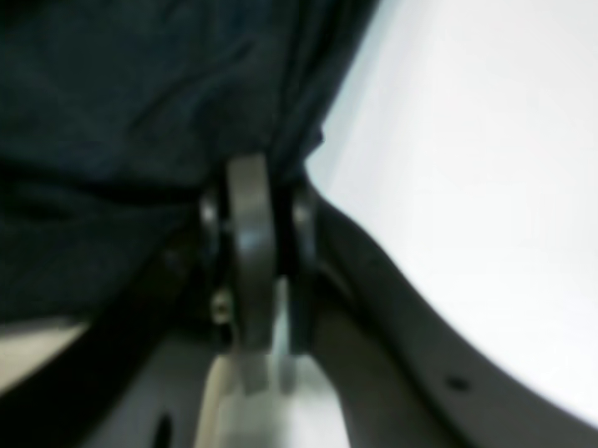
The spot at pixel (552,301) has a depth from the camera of 119 millimetres.
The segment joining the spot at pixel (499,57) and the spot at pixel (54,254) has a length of 128 millimetres.
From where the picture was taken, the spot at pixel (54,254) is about 111 millimetres away.
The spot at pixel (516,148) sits 124 millimetres from the camera.
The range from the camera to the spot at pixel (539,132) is 125 millimetres.
